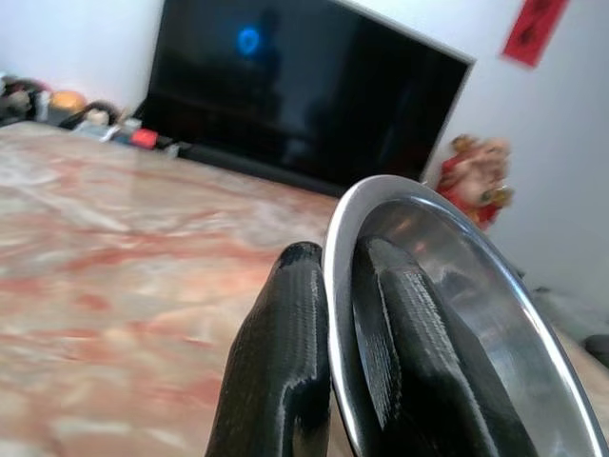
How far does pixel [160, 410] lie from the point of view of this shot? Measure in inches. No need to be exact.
That's 9 inches.
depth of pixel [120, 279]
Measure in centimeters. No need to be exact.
About 34 centimeters.
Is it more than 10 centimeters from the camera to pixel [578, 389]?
Yes.
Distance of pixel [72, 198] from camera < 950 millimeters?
Yes.
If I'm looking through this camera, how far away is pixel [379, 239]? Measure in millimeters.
I'd estimate 93 millimeters.
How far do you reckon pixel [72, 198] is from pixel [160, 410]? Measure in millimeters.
Straight line: 353 millimeters.
